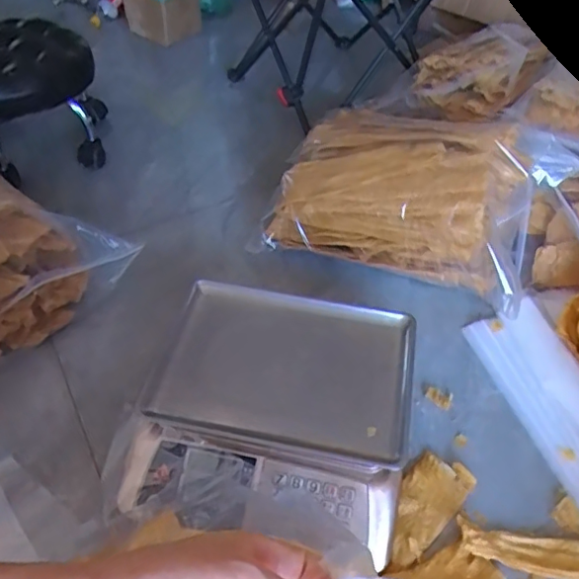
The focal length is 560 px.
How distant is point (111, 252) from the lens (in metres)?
0.83

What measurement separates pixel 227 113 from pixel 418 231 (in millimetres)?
643

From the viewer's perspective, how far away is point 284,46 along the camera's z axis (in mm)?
1147

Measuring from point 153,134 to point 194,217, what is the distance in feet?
0.66

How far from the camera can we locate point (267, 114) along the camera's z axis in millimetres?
1228

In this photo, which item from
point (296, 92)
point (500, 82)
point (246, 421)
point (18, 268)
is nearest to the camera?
point (246, 421)

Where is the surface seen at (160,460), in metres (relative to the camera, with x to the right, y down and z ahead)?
(-0.155, 0.206, 0.673)

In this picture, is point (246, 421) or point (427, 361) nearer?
point (246, 421)

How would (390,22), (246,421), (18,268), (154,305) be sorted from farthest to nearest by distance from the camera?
(390,22) → (154,305) → (18,268) → (246,421)

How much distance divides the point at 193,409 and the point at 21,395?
0.895ft

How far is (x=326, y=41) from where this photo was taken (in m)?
1.38

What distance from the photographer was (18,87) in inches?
35.45

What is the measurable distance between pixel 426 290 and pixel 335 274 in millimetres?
158

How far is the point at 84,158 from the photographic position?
1.03 metres

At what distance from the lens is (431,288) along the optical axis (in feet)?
3.12

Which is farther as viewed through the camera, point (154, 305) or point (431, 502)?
point (154, 305)

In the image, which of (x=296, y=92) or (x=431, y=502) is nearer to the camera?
(x=431, y=502)

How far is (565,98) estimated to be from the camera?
94.2 cm

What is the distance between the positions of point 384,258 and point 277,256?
185 mm

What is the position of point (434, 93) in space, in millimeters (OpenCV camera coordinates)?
(279, -378, 1078)

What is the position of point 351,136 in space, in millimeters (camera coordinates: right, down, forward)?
(105, -259, 950)

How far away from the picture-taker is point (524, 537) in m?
0.69

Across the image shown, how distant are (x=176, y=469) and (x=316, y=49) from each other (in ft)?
3.54
